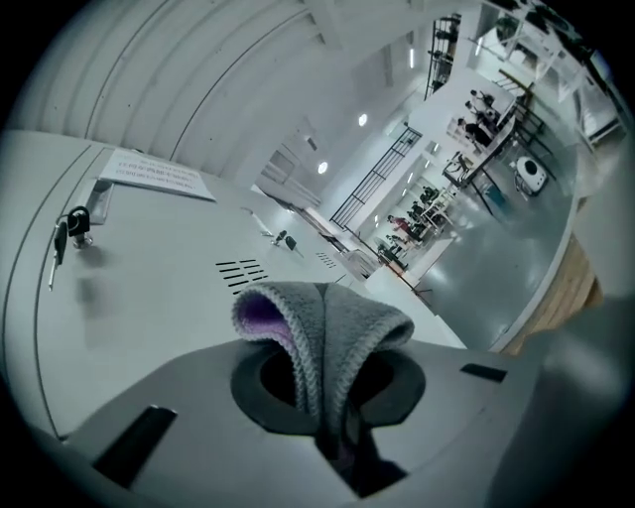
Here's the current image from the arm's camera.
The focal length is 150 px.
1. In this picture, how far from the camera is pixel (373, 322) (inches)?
Roughly 2.4 in.
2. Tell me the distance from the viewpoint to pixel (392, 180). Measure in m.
Close to 5.227 m.
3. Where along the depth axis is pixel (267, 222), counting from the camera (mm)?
Approximately 359 mm.
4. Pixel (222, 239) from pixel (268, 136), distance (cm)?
Close to 132.8 cm.
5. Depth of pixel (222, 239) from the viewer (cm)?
Looks like 19.3 cm.
